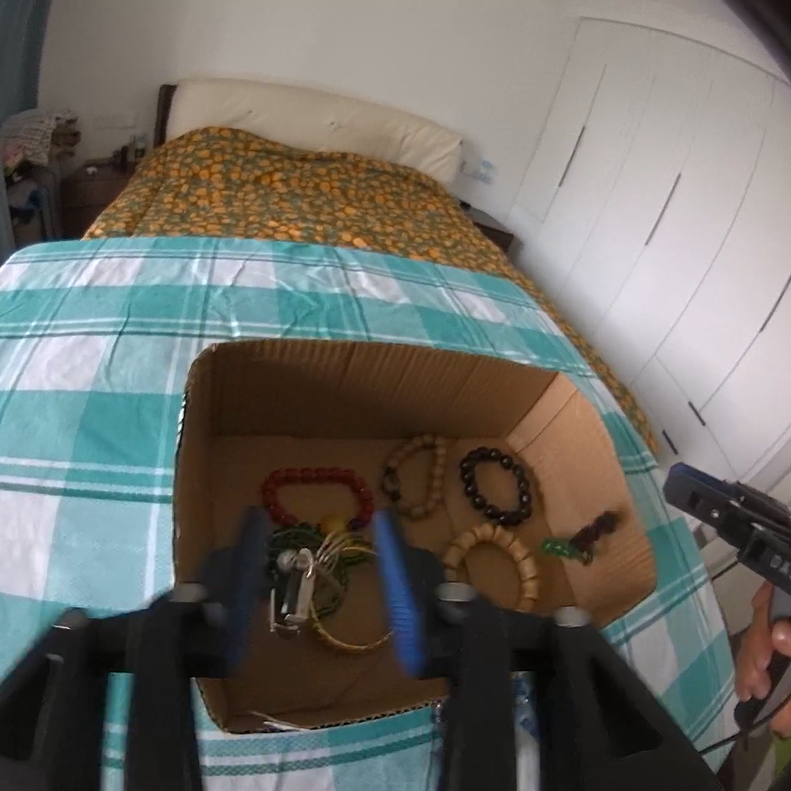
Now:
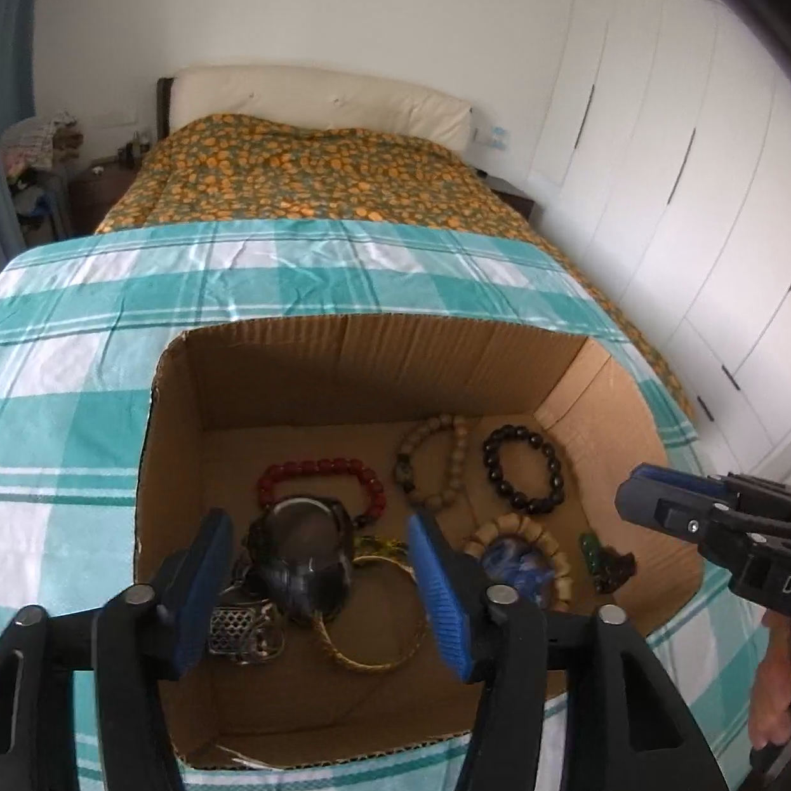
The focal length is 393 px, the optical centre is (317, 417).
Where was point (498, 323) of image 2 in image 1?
[481, 356]
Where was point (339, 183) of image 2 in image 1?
[326, 206]
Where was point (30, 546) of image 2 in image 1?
[38, 536]
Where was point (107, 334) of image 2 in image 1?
[114, 338]
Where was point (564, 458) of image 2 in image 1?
[532, 478]
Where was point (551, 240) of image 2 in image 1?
[528, 275]
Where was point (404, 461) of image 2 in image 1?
[391, 473]
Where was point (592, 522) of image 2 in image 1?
[555, 534]
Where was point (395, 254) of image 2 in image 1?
[384, 284]
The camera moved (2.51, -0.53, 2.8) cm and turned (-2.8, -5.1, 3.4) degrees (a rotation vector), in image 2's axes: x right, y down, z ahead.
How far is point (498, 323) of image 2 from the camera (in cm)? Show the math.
In image 1: (481, 356)
Lens distortion: too large to triangulate
Estimated depth ≈ 21.9 cm
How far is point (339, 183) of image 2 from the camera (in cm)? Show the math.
In image 1: (326, 206)
Lens distortion: too large to triangulate
Estimated depth ≈ 143.1 cm
